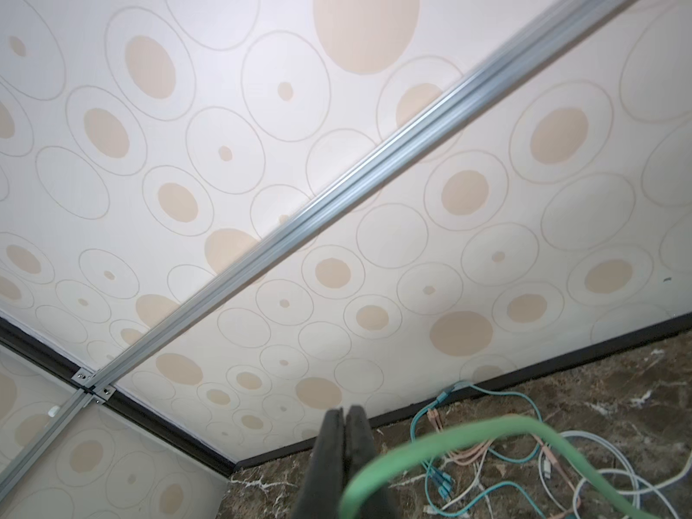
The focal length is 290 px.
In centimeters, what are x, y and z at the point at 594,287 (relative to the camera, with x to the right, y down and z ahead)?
(36.5, 3.8, 42.8)

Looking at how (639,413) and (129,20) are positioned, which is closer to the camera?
(129,20)

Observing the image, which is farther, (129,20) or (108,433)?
(108,433)

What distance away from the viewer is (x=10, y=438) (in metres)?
0.57

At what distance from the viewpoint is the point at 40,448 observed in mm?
579

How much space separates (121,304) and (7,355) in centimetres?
31.3

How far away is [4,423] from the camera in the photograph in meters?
0.57

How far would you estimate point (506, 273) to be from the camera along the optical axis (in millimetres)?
436

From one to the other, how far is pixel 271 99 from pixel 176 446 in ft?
2.81

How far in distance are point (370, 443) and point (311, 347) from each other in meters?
0.52

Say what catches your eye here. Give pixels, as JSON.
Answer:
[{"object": "green cable", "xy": [437, 440]}]

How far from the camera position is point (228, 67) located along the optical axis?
0.32 meters

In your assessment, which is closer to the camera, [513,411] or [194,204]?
[194,204]

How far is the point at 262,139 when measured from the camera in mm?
363

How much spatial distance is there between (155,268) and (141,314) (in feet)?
0.43

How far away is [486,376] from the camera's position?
0.55m

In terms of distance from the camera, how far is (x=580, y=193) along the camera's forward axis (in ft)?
1.18

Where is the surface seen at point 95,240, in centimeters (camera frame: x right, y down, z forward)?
(-41.5, -3.0, 47.9)
